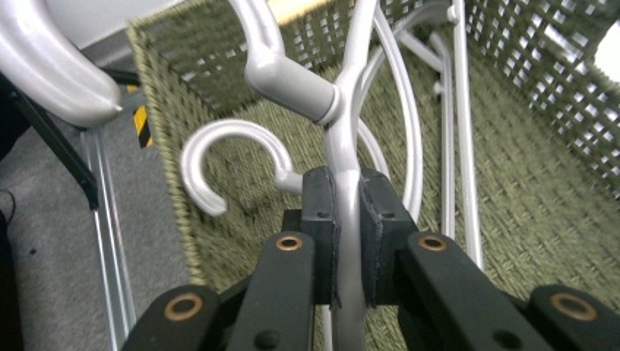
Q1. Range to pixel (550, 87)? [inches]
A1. 8.9 inches

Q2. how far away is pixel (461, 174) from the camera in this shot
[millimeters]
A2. 241 millimeters

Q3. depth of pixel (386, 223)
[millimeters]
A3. 78 millimeters

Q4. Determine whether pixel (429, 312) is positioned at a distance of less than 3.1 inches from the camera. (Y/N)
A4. Y

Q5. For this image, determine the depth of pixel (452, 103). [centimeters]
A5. 26.2 centimeters

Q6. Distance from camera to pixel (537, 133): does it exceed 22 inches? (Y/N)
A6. N

